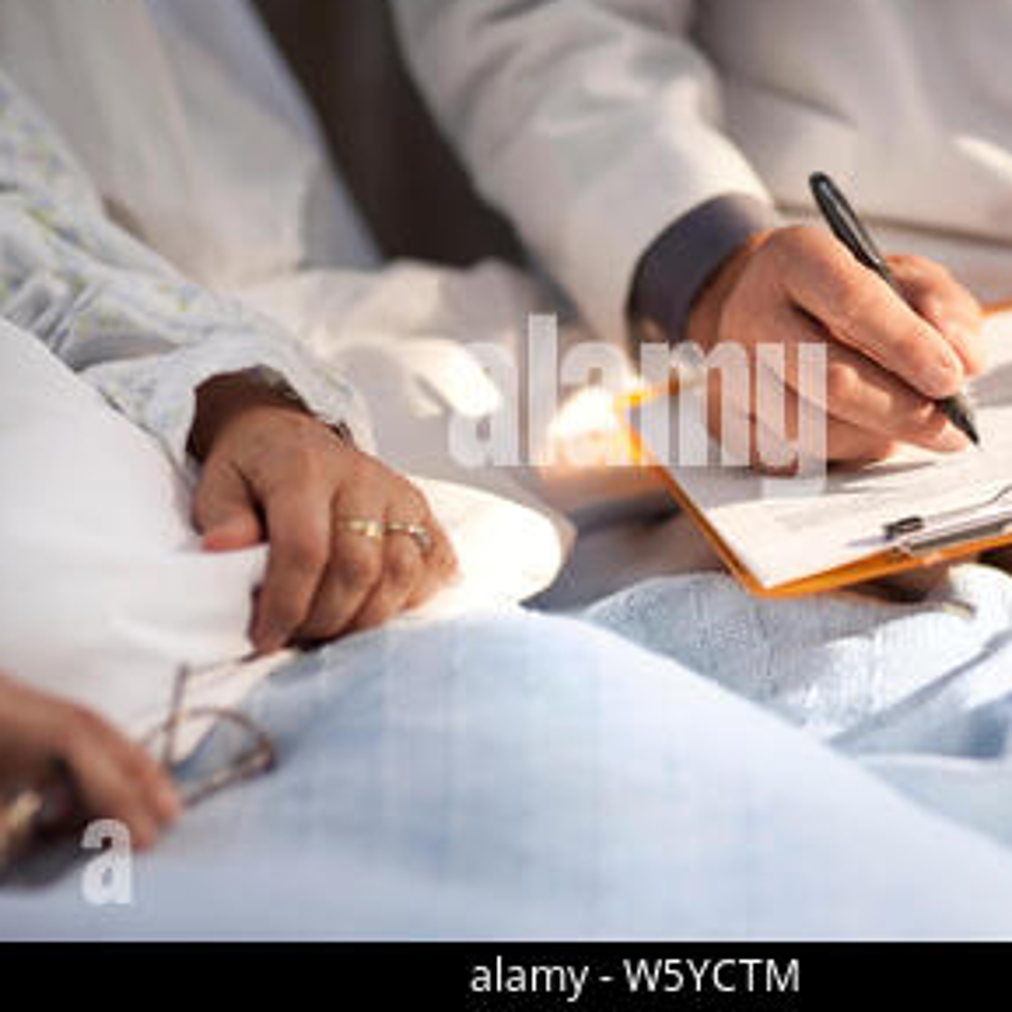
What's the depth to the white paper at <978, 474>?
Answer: That's 90.5 cm.
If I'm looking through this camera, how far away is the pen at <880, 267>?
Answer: 94.4 cm.
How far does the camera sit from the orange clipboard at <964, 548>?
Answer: Roughly 86.0 cm from the viewpoint.
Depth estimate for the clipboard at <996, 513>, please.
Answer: 87.1 cm or so.
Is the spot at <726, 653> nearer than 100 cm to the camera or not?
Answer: yes
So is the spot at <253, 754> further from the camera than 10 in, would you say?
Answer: yes
